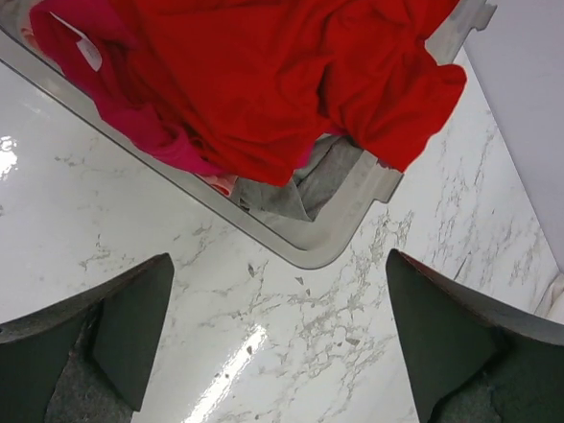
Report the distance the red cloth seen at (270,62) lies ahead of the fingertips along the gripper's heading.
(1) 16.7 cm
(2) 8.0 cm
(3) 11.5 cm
1

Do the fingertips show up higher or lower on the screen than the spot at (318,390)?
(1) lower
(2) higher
2

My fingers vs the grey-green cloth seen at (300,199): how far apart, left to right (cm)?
Right 1.9 cm

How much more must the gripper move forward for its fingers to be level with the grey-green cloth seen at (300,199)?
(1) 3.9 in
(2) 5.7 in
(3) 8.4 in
2

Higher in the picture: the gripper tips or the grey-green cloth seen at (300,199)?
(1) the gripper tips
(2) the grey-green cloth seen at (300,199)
2

